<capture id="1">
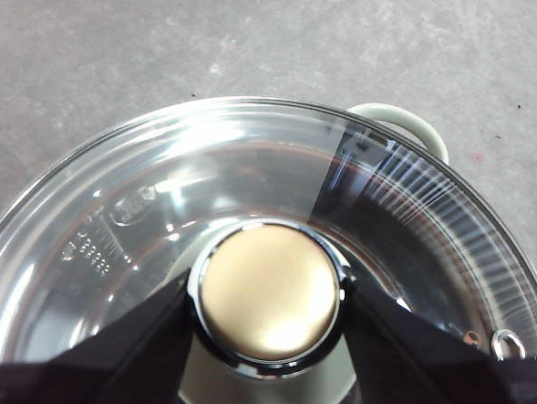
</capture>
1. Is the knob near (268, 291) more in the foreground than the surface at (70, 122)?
yes
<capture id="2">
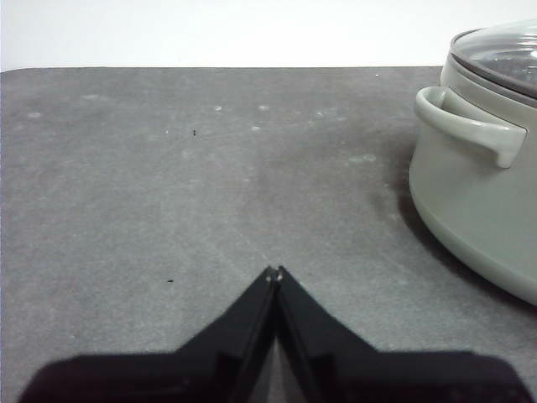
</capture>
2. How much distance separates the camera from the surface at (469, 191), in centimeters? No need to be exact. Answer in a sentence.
Relative to the camera, the surface at (469, 191) sits at a depth of 26 cm.
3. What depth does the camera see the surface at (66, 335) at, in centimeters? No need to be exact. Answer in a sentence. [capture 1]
The distance between the lens and the surface at (66, 335) is 19 cm.
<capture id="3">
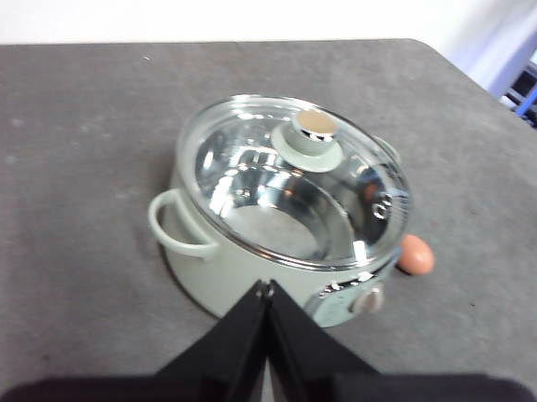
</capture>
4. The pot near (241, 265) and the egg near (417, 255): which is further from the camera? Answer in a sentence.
Given the pot near (241, 265) and the egg near (417, 255), the farther one from the lens is the egg.
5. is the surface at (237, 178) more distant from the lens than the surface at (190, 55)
no
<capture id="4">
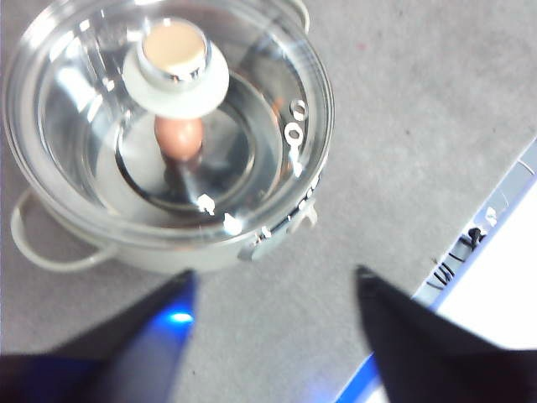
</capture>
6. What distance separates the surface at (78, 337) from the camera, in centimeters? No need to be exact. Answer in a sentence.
The camera sees the surface at (78, 337) at a depth of 9 cm.
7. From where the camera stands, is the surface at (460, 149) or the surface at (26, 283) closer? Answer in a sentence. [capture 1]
When the surface at (460, 149) and the surface at (26, 283) are compared by distance to the camera, the closer is the surface at (26, 283).
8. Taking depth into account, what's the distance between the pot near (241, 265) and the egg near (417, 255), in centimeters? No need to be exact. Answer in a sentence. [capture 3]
The estimated distance from the egg near (417, 255) to the pot near (241, 265) is 27 cm.
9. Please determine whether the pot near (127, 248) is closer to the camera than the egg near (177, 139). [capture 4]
yes
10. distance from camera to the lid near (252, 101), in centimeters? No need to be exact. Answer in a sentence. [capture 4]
Measured from the camera, the lid near (252, 101) is 40 cm away.
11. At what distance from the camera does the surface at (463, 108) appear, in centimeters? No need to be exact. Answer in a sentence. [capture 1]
Along the camera's viewing axis, the surface at (463, 108) is 41 cm out.
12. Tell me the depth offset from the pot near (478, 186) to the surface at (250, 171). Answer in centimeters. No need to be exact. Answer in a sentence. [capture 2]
From the viewpoint, the surface at (250, 171) is farther than the pot near (478, 186) by approximately 15 cm.
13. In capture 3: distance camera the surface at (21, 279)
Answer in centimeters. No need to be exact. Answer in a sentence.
The surface at (21, 279) lies at roughly 41 cm from the camera.
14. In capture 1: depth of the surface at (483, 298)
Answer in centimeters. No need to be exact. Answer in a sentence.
The picture puts the surface at (483, 298) at a depth of 19 cm.
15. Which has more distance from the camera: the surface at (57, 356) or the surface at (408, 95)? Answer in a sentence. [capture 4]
Of the two, the surface at (408, 95) and the surface at (57, 356), the farther is the surface at (408, 95).
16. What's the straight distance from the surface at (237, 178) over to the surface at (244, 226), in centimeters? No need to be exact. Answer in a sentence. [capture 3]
The straight-line distance between the surface at (237, 178) and the surface at (244, 226) is 6 cm.
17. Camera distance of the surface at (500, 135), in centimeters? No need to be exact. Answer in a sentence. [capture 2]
The surface at (500, 135) sits 22 cm from the camera.
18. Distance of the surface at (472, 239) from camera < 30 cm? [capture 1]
yes
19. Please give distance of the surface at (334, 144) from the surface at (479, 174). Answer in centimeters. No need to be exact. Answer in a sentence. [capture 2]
Taking depth into account, the surface at (334, 144) and the surface at (479, 174) are 22 cm apart.
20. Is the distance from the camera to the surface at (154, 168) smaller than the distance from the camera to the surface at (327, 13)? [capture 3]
yes
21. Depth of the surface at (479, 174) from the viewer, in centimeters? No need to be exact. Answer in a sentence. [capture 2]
Seen from the camera, the surface at (479, 174) lies at a depth of 25 cm.
